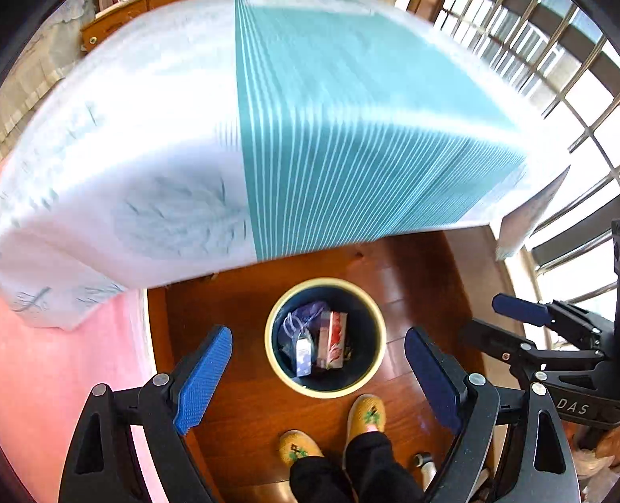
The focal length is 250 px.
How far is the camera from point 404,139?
0.362 ft

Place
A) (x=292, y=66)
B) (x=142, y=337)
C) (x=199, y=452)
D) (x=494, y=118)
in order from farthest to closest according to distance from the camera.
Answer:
(x=199, y=452) → (x=142, y=337) → (x=494, y=118) → (x=292, y=66)

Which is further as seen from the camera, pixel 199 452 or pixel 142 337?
pixel 199 452

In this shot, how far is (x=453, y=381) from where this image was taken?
0.210ft

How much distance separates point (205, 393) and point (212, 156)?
0.313 feet

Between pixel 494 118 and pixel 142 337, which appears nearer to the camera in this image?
pixel 494 118

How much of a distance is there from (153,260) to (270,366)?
0.595 m

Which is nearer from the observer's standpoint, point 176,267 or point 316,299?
point 176,267

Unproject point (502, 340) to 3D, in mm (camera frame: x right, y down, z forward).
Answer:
(111, 50, 102)

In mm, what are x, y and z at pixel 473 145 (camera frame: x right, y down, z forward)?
(105, -72, 122)

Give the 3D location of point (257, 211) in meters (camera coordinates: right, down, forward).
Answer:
(-0.029, -0.022, 0.134)

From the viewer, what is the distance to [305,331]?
1.853 feet

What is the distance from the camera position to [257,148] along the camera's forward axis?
0.314 feet

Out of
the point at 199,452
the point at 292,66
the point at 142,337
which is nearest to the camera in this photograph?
the point at 292,66

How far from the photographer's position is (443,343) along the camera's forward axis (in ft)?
2.347

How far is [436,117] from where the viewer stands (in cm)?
10.7

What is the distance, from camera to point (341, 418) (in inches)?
23.52

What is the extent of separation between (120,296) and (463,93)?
479 mm

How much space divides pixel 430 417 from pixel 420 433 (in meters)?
0.065

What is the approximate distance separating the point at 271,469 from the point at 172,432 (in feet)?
2.504

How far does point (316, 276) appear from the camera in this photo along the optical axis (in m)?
0.749

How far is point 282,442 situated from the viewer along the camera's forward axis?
1.713 feet

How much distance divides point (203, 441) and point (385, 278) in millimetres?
791
